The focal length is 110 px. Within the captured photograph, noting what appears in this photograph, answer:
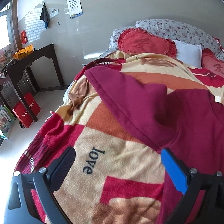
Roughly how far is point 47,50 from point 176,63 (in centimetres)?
152.9

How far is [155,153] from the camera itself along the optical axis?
17.8 cm

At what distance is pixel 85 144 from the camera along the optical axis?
0.634 feet

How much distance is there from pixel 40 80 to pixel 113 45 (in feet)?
5.543

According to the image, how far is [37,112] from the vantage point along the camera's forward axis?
1234mm

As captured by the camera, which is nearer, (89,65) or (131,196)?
(131,196)

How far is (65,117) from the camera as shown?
242 mm

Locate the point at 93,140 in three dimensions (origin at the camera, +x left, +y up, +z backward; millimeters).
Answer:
(37, -55, -200)

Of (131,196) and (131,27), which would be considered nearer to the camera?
(131,196)

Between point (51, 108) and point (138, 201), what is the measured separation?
4.840 feet

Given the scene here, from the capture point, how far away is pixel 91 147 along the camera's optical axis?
0.190 m

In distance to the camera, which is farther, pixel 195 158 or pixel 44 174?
pixel 195 158

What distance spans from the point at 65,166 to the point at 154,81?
300mm

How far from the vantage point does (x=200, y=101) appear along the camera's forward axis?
21.2 cm

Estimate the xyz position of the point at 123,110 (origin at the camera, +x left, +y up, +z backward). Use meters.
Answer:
(-0.025, 0.002, -0.231)

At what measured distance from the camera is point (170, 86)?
265 mm

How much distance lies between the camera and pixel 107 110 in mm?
247
